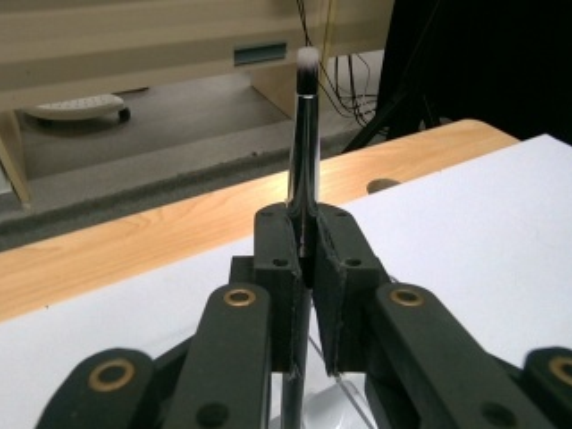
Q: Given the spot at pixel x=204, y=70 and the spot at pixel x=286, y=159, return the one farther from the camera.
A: The spot at pixel x=286, y=159
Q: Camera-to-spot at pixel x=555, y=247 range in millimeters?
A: 359 mm
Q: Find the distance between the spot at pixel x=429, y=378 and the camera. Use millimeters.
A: 53 mm
